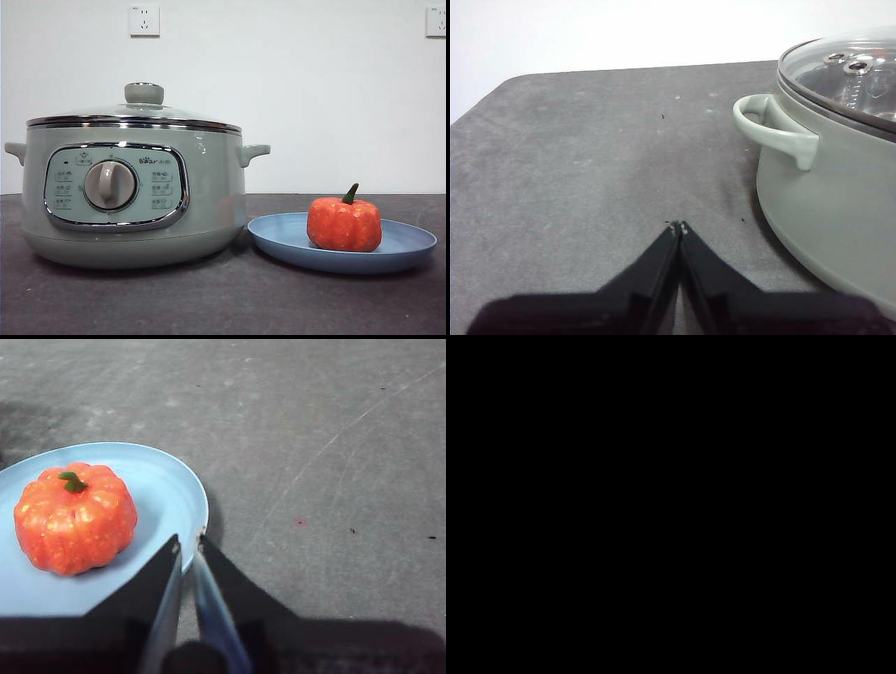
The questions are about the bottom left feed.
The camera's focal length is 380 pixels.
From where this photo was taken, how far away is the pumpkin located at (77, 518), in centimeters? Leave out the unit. 23.5
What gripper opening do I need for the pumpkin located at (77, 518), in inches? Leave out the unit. 3.0
